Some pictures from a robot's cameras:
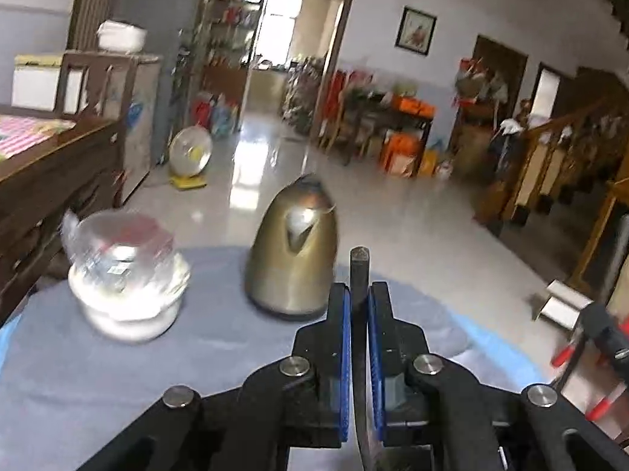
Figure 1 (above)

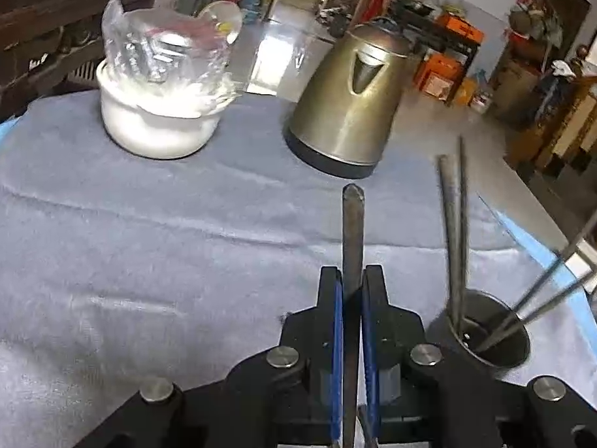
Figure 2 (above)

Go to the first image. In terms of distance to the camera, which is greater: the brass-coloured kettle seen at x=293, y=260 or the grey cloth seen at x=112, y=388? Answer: The brass-coloured kettle
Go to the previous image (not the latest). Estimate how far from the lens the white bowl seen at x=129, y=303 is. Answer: 15.5 inches
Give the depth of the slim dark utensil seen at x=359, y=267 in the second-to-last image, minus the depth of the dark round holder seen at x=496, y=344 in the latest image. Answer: -6.5 inches
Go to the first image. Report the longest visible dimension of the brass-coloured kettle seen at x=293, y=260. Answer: 9.3 inches
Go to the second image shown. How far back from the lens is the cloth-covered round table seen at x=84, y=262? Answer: 11.2 inches
